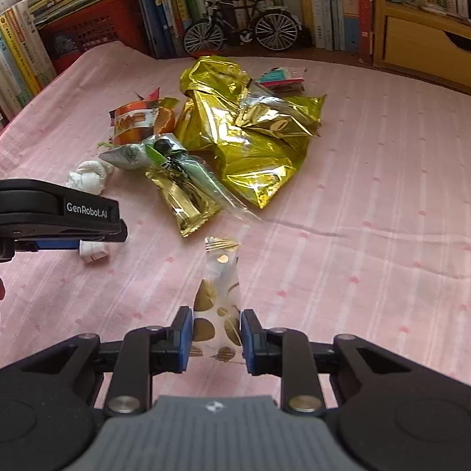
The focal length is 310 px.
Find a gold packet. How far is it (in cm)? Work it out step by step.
Location: (218, 297)
Edge pixels: (195, 298), (240, 300)
Apparent span = sqrt((240 - 195)^2 + (300 - 298)^2) = 45 px
Actual span ≈ 2.0 cm
Distance from the camera = focal length * actual span / apparent span = 310 * 2.0 / 45 = 13.8 cm
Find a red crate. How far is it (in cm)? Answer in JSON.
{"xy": [113, 18], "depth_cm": 38.8}
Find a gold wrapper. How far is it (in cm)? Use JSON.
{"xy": [192, 206], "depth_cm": 23.4}
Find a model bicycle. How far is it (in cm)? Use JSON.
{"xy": [276, 28], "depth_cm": 36.4}
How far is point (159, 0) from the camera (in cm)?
36.0
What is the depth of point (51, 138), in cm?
38.1
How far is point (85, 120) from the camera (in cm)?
38.1
